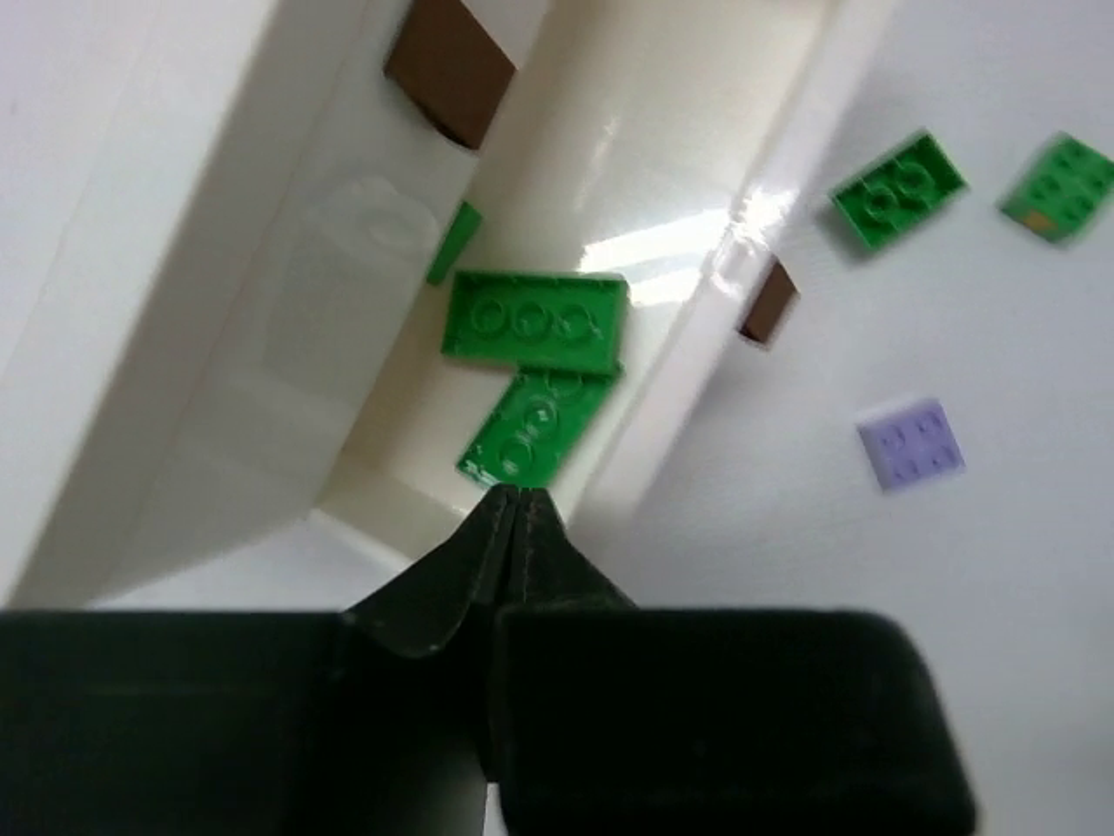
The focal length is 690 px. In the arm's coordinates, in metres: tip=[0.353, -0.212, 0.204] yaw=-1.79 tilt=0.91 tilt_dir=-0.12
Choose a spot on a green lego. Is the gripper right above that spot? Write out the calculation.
Green lego: pixel (536, 427)
Going straight down, the gripper lands at: (565, 477)
Offset right in the image ≈ -0.010 m
Offset up in the image ≈ 0.018 m
Image right, in the arm's axes = (cos(yaw), sin(yaw)) = (cos(-1.79), sin(-1.79)) = (-0.217, -0.976)
Image up, in the arm's axes = (-sin(yaw), cos(yaw)) = (0.976, -0.217)
Move = offset right × image right + offset up × image up = -0.010 × (-0.217, -0.976) + 0.018 × (0.976, -0.217) = (0.020, 0.006) m
New position = tip + move = (0.353, -0.212) + (0.020, 0.006) = (0.373, -0.206) m
Length of the move = √(0.020² + 0.006²) = 0.021 m
Lined up (within 0.02 m)? 0.021 ≥ 0.02, so no
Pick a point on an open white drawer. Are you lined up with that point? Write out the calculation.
Open white drawer: pixel (697, 157)
Going straight down, the gripper lands at: (565, 477)
Offset right in the image ≈ 0.046 m
Offset up in the image ≈ 0.115 m
Image right, in the arm's axes = (cos(yaw), sin(yaw)) = (cos(-1.79), sin(-1.79)) = (-0.217, -0.976)
Image up, in the arm's axes = (-sin(yaw), cos(yaw)) = (0.976, -0.217)
Move = offset right × image right + offset up × image up = 0.046 × (-0.217, -0.976) + 0.115 × (0.976, -0.217) = (0.102, -0.070) m
New position = tip + move = (0.353, -0.212) + (0.102, -0.070) = (0.455, -0.282) m
Length of the move = √(0.102² + (-0.070)²) = 0.124 m
Lined up (within 0.02 m)? 0.124 ≥ 0.02, so no
